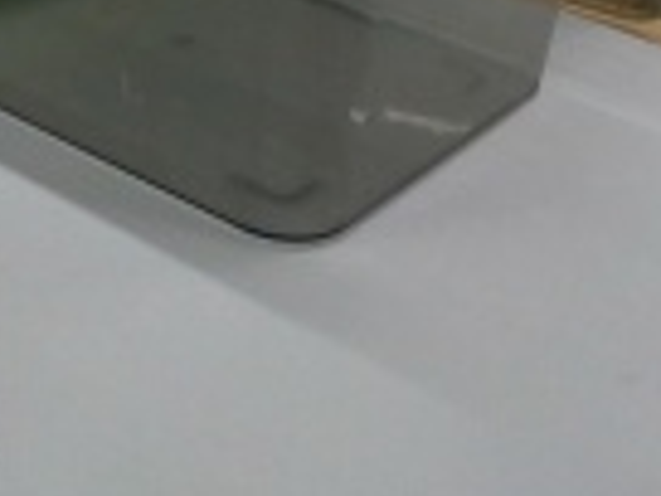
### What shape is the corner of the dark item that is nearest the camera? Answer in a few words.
Rounded

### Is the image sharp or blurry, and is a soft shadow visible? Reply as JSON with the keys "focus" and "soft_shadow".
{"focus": "blurry", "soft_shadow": true}

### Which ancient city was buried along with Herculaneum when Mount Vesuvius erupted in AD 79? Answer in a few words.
Pompeii

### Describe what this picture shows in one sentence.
A smoky grey, see-through plastic-looking object with a dark lower edge sits on a plain pale surface, with a bit of brown visible at the top right.

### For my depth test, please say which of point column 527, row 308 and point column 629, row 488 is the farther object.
point column 527, row 308

